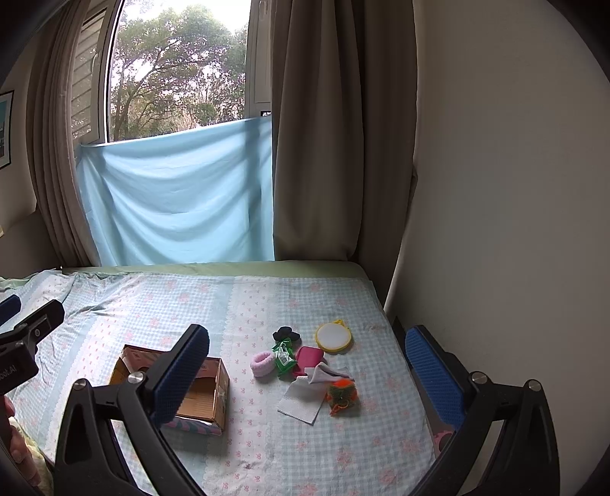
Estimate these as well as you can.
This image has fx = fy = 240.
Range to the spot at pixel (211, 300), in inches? 32.2
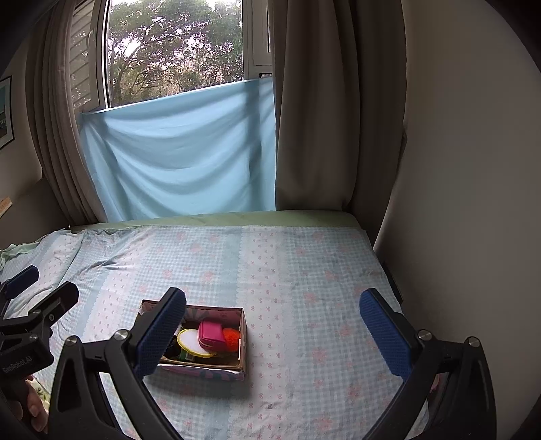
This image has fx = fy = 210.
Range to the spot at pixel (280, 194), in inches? 39.7
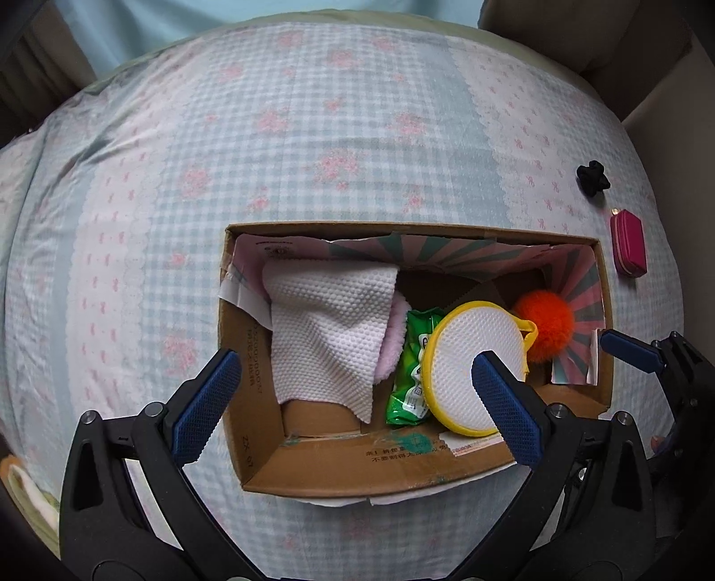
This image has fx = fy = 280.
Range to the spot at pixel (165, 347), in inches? 9.1
